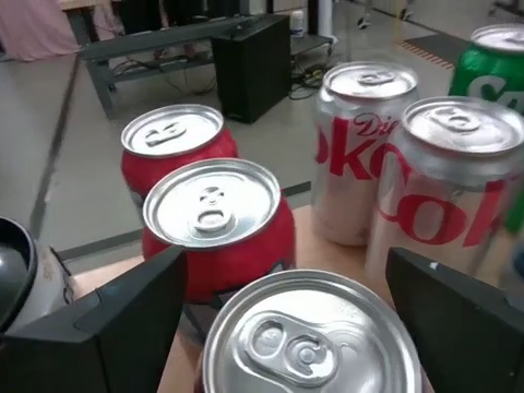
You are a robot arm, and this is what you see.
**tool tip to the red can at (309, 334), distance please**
2.4 cm

